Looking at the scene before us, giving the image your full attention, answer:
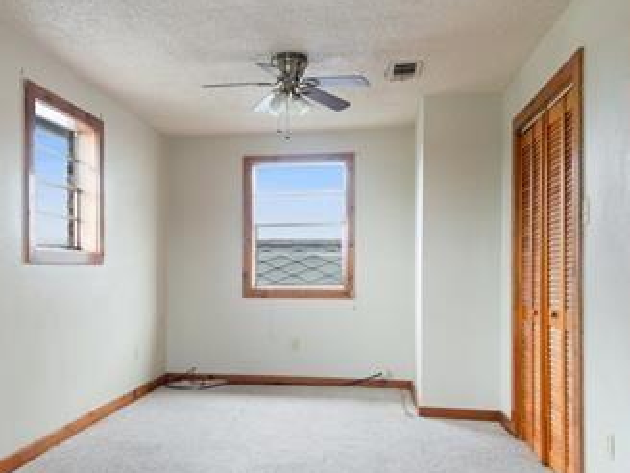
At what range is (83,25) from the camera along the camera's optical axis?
3188 millimetres

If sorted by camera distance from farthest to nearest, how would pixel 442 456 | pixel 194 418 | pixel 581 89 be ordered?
pixel 194 418
pixel 442 456
pixel 581 89

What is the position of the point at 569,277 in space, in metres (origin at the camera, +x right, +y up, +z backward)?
(1.27, -0.22, -3.06)

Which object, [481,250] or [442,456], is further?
[481,250]

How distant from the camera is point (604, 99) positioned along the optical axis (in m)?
2.62

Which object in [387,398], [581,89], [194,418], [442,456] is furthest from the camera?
[387,398]

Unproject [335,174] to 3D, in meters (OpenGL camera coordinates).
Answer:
(0.18, 0.61, -5.96)

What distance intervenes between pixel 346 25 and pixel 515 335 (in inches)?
90.8

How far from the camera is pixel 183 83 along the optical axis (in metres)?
4.24

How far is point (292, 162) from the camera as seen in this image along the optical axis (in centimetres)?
595

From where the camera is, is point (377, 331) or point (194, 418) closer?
point (194, 418)

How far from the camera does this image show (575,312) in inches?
112

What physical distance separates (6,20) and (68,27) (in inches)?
12.5

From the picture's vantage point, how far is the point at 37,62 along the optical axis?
3.51 meters

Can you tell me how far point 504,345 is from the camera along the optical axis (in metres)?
4.38

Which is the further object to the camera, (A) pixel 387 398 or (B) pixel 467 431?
(A) pixel 387 398

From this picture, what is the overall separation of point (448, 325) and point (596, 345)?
1.95m

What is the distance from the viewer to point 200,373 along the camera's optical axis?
19.1 feet

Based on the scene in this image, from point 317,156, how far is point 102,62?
2.57 metres

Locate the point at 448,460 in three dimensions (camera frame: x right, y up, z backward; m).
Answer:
(0.78, -1.33, -3.45)

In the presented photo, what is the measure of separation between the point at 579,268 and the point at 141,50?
2.72 m

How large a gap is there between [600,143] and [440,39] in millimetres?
1260

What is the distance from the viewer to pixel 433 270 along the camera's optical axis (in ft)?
15.0
